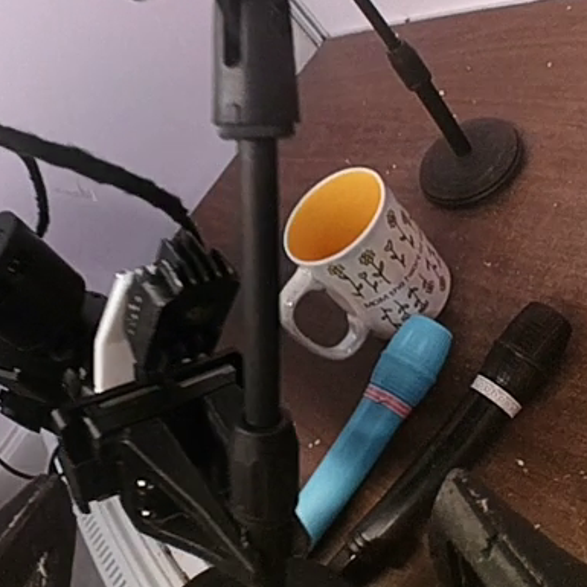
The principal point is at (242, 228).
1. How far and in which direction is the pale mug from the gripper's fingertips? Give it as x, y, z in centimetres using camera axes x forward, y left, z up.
(23.9, -7.4, 4.1)
